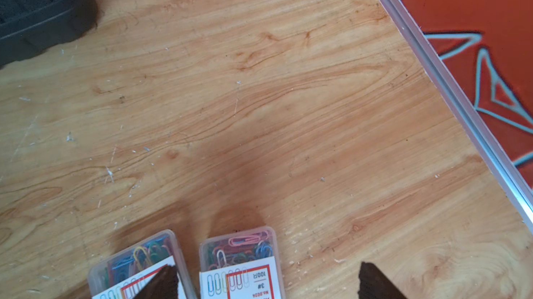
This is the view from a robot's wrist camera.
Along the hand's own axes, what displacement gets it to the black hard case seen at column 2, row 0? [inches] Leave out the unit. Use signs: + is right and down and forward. -7.0, -3.7, 4.6
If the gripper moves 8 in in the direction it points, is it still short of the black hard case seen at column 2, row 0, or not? no
